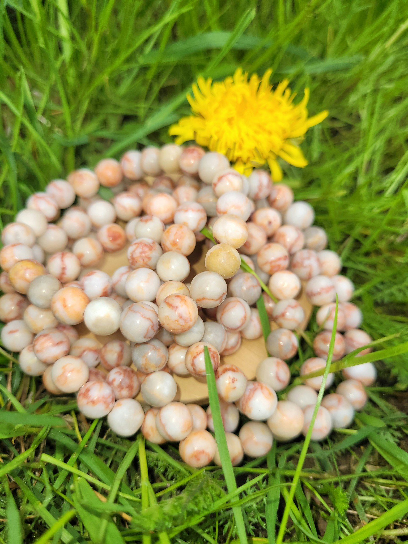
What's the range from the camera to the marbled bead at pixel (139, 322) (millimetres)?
Looks like 103 mm.

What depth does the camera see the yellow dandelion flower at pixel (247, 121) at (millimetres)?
I'd say 125 mm.

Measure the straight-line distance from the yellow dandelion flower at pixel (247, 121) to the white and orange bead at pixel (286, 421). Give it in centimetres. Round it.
It comes to 7 cm.

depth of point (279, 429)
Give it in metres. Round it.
It's 0.11 m away.

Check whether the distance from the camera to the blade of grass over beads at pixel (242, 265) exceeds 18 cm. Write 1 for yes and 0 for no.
0

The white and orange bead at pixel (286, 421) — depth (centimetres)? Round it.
Depth: 11 cm.

